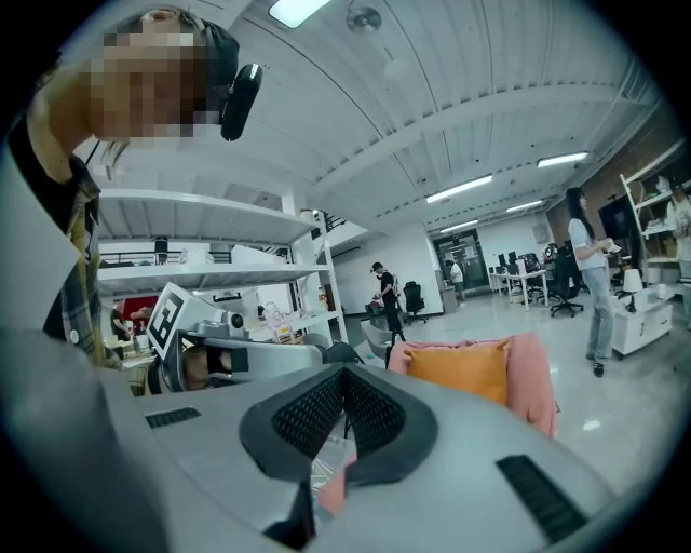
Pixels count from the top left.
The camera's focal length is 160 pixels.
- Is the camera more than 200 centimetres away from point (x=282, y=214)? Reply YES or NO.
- NO
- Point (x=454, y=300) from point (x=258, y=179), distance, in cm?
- around 518.6 centimetres
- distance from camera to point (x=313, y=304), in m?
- around 1.777 metres
